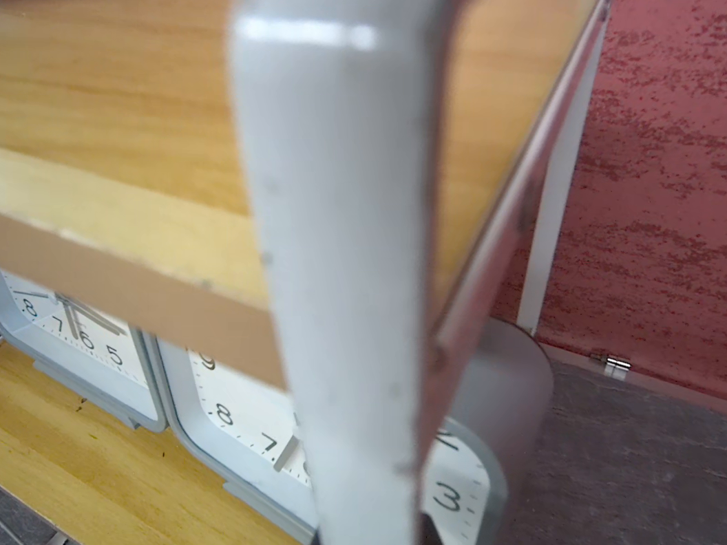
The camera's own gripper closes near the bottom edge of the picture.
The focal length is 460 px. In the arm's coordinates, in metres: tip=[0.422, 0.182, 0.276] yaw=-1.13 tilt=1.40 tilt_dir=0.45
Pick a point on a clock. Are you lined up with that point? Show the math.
Clock: at (80, 343)
Spot straight below the gripper: below the picture
Offset right in the picture ≈ -0.164 m
Offset up in the picture ≈ 0.137 m
Picture right, in the arm's axes = (cos(yaw), sin(yaw)) = (cos(-1.13), sin(-1.13)) = (0.427, -0.904)
Picture up, in the arm's axes = (-sin(yaw), cos(yaw)) = (0.904, 0.427)
Move = offset right × picture right + offset up × picture up = -0.164 × (0.427, -0.904) + 0.137 × (0.904, 0.427) = (0.054, 0.207) m
Goal = tip + move = (0.422, 0.182) + (0.054, 0.207) = (0.476, 0.389) m
Length of the move = √(0.054² + 0.207²) = 0.214 m
Lined up (within 0.02 m)? 0.214 ≥ 0.02, so no
